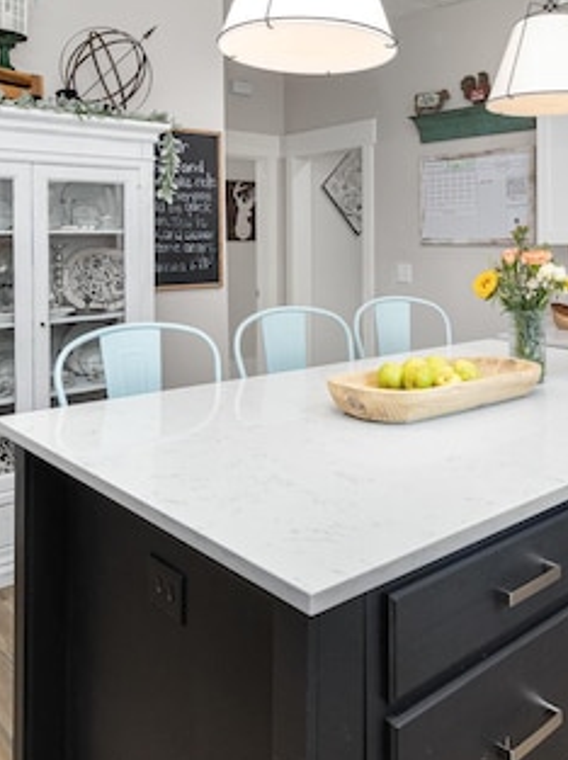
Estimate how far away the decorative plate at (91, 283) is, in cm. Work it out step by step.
Endpoints: (59, 278), (125, 278)
Actual size: about 28.0 cm
Size in the image = 125 - 59 = 66 px
Focal length: about 760 px
Distance from the camera = focal length * actual size / size in the image = 760 * 28.0 / 66 = 322.4 cm
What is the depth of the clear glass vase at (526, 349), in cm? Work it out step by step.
Endpoints: (537, 308), (541, 381)
Actual size: about 19.9 cm
Size in the image = sqrt((541 - 537)^2 + (381 - 308)^2) = 73 px
Distance from the camera = focal length * actual size / size in the image = 760 * 19.9 / 73 = 207.2 cm
